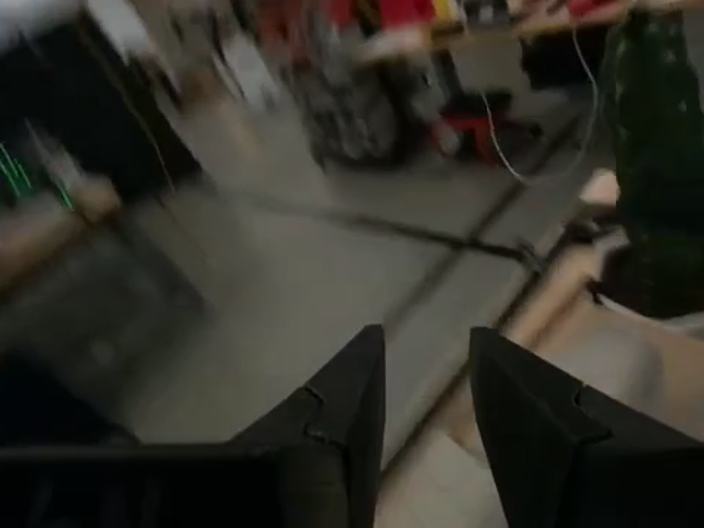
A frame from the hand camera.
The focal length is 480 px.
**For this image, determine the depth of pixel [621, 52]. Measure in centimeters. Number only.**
31.3

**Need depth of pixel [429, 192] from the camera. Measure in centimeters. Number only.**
289.8

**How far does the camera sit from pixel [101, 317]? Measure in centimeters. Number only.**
289.2

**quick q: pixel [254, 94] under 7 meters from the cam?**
yes

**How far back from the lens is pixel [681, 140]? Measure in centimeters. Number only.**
31.3

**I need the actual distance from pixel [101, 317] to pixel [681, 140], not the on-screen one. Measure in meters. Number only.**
3.115

